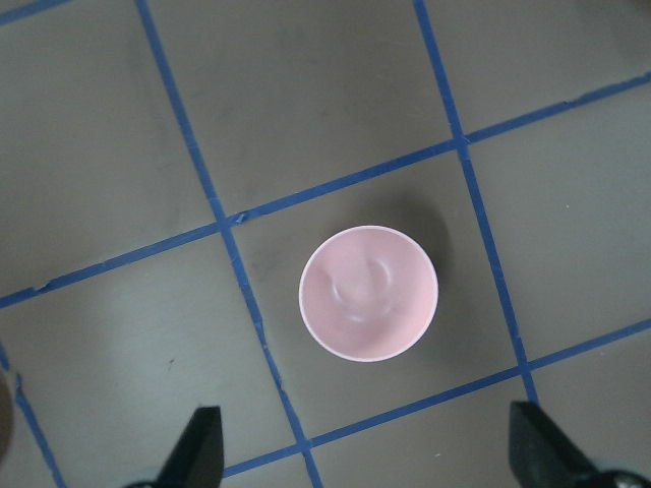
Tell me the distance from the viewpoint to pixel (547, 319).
roughly 0.462 metres
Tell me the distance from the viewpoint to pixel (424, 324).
roughly 0.401 metres
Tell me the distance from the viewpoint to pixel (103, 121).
roughly 0.417 metres
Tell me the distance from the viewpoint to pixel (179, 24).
roughly 0.409 metres
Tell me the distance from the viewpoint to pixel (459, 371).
roughly 0.466 metres
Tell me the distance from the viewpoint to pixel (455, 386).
roughly 0.468 metres
